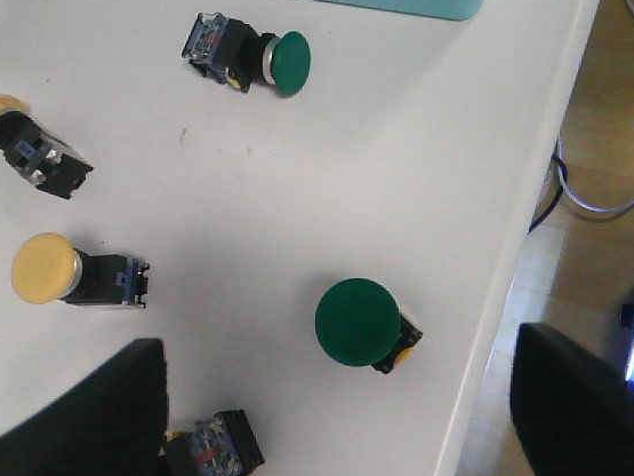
Q1. I'm curious how wide the yellow button near (43,266) is. I need it in cm.
A1. 3.5 centimeters

Q2. Could you estimate how far the green-capped button near (358,315) is from the camera, in cm?
A2. 24.3 centimeters

Q3. The green-capped button near (358,315) — how wide is it in reality, in cm?
A3. 3.7 centimeters

Q4. Any idea how far the green-capped button near (358,315) is from the yellow button near (43,266), in cm?
A4. 17.3 centimeters

